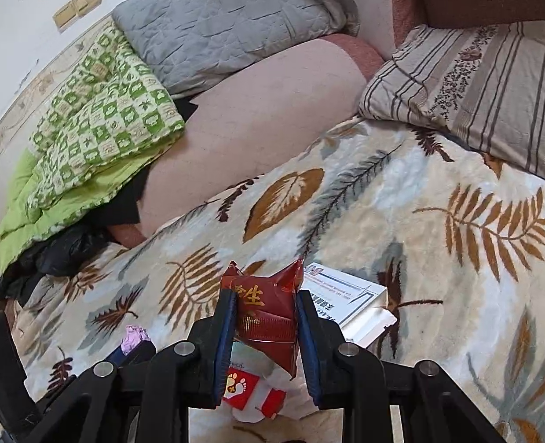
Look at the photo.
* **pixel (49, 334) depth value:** 38.5cm
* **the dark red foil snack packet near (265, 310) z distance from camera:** 11.7cm
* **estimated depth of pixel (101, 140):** 47.5cm
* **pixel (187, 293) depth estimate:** 34.0cm
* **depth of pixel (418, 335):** 18.0cm
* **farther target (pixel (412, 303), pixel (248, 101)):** pixel (248, 101)
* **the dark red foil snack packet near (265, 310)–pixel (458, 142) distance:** 38.2cm
